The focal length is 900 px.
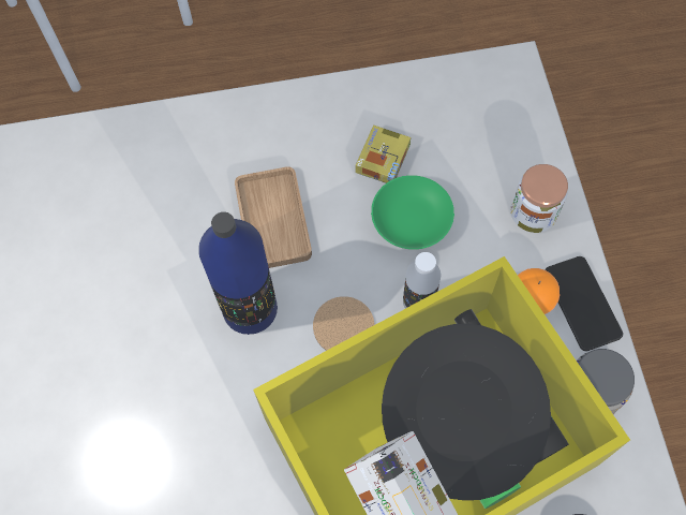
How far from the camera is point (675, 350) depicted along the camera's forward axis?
7.274 ft

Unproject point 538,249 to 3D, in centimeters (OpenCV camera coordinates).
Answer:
(31.9, -1.3, 146.7)

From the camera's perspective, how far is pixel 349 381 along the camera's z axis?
137.5 centimetres

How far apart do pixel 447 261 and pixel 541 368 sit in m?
0.245

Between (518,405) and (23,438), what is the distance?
0.737 metres

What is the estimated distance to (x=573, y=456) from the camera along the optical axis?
1328mm

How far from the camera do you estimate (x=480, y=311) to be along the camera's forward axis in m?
1.422

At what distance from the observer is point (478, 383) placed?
1.231 m

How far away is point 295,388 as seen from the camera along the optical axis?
1.260m

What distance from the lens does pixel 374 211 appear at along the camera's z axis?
1.474m

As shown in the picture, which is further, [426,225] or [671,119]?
[671,119]

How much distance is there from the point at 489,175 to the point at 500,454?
1.676 ft

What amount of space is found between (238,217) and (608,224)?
122.3cm

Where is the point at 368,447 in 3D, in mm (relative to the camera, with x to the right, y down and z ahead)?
(37, 283, 1338)

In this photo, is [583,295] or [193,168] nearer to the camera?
[583,295]

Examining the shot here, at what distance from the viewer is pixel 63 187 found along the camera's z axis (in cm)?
152.9

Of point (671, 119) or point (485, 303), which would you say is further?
point (671, 119)
